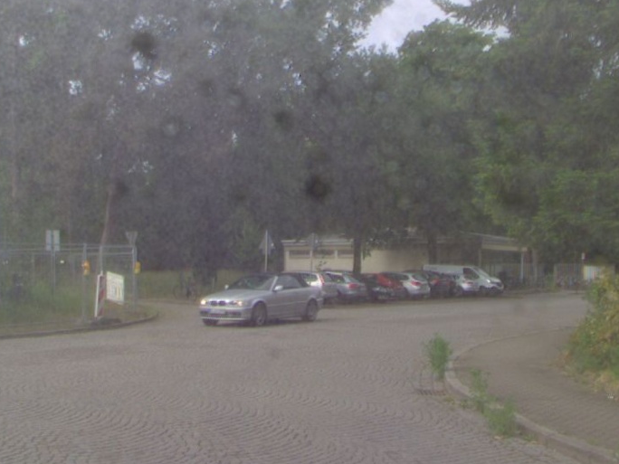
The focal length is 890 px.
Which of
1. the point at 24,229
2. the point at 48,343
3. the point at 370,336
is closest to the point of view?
the point at 48,343

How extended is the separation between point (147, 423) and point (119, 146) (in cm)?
3446

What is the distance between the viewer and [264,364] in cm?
1457

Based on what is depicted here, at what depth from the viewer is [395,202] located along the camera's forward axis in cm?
5243

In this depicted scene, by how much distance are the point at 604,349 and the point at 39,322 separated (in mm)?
13163

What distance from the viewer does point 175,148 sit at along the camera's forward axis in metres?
44.7

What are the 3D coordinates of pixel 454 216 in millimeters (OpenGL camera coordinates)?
(10642, 1056, -67041)

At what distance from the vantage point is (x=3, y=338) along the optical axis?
18893mm

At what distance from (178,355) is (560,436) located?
8150mm

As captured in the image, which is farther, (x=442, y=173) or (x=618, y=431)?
(x=442, y=173)

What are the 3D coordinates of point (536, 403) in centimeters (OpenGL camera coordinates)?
(266, -195, -1063)

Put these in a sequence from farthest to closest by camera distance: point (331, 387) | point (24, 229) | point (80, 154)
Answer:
1. point (24, 229)
2. point (80, 154)
3. point (331, 387)

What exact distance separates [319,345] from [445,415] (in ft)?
27.1

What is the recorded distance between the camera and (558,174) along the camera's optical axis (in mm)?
16628

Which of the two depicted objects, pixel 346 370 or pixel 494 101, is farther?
pixel 494 101

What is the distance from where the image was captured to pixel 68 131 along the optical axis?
125 feet

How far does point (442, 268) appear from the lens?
193 ft

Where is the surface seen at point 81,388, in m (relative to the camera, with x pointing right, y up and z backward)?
(-2.87, -1.90, -10.95)

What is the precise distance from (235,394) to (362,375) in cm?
342

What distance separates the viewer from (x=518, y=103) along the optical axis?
60.7ft

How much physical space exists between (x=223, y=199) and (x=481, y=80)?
28.0 metres

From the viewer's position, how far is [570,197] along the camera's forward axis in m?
16.3
